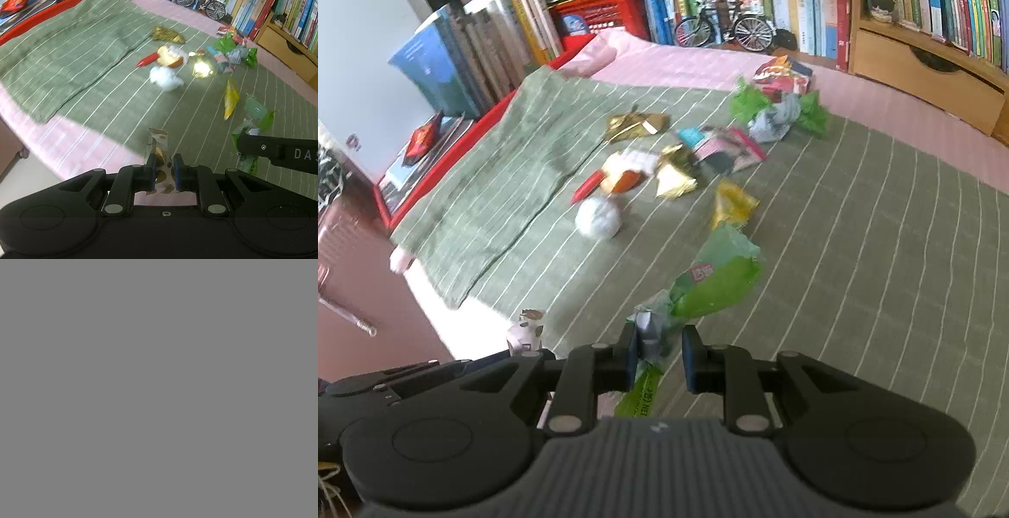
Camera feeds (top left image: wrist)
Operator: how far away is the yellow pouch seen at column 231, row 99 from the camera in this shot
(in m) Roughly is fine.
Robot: 0.27 metres
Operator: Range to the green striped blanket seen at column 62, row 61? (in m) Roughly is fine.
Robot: 0.26 metres
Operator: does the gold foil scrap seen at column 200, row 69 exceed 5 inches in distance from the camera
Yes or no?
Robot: Yes
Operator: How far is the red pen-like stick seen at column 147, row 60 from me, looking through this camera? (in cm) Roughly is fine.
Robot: 29 centimetres
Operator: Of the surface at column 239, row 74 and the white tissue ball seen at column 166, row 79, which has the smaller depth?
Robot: The white tissue ball seen at column 166, row 79
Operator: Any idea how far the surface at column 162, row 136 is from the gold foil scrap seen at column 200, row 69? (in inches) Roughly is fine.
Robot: 7 inches
